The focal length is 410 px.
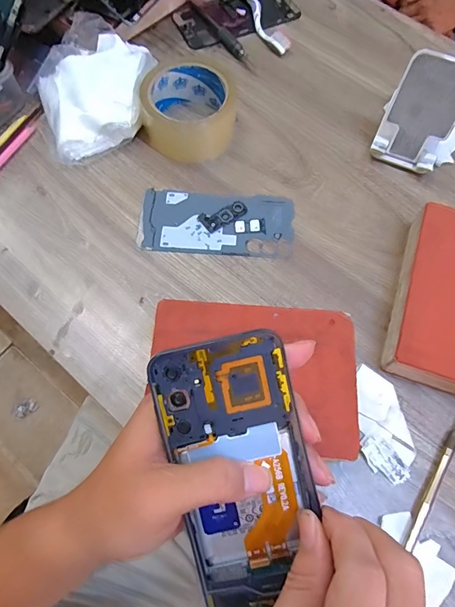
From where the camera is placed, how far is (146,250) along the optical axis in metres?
0.397

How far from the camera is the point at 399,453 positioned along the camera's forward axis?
1.072ft

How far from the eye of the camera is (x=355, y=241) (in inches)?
15.97

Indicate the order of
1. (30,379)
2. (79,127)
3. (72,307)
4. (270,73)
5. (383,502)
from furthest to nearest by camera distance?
(30,379) > (270,73) > (79,127) > (72,307) > (383,502)

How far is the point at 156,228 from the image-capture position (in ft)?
1.326

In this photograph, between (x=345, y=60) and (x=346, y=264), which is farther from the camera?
(x=345, y=60)

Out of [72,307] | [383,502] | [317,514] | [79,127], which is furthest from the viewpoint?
[79,127]

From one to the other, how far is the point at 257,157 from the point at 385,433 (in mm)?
301

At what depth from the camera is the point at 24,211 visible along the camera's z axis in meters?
0.409

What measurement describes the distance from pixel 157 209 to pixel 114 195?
0.049 metres

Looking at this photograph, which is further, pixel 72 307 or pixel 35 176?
pixel 35 176

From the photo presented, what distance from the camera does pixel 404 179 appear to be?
429 millimetres

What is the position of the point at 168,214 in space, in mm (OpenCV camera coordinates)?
(-60, -90, 410)

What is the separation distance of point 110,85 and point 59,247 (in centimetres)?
18.7

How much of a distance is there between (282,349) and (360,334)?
0.555 ft

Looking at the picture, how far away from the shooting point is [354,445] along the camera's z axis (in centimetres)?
29.5

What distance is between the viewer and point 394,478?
1.055 ft

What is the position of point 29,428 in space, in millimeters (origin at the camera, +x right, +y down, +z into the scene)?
(-512, 323, 1048)

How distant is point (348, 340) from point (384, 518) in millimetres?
137

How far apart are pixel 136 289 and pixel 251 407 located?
0.652 ft

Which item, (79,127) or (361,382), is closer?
(361,382)

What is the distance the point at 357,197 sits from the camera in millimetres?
424

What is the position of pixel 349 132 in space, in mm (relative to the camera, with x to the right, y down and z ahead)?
(137, -192, 456)
